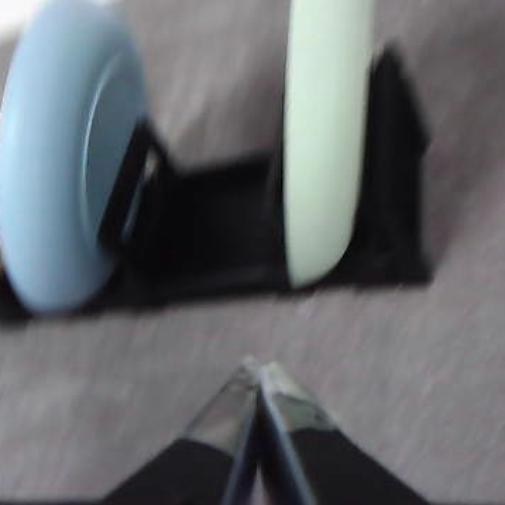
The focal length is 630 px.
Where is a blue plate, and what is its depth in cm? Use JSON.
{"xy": [75, 96], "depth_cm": 31.6}
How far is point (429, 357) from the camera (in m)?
0.328
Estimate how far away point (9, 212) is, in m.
0.301
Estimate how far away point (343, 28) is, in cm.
23.8
